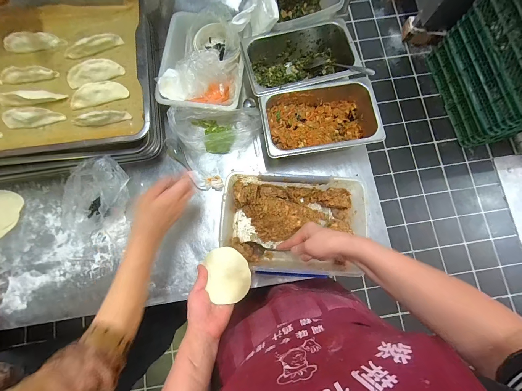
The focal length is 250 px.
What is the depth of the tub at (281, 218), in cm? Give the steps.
Edges: (219, 226), (366, 225)
Physical span ≈ 33.7 cm
Span in pixels = √((366 − 219)² + (226 − 225)²) = 147 px
Distance from the camera = focal length × physical span ÷ span in pixels = 250 × 33.7 ÷ 147 = 57.3 cm
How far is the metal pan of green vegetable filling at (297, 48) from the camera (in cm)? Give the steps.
Edges: (247, 71), (355, 46)
Physical span ≈ 28.1 cm
Span in pixels = √((355 − 247)² + (71 − 46)²) = 111 px
Distance from the camera = focal length × physical span ÷ span in pixels = 250 × 28.1 ÷ 111 = 63.3 cm
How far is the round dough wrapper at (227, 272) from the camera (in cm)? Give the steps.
Edges: (226, 246), (226, 305)
Physical span ≈ 11.2 cm
Span in pixels = 305 − 246 = 59 px
Distance from the camera = focal length × physical span ÷ span in pixels = 250 × 11.2 ÷ 59 = 47.5 cm
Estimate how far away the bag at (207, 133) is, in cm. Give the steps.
Edges: (169, 127), (260, 128)
Physical span ≈ 22.0 cm
Span in pixels = √((260 − 169)² + (128 − 127)²) = 91 px
Distance from the camera = focal length × physical span ÷ span in pixels = 250 × 22.0 ÷ 91 = 60.4 cm
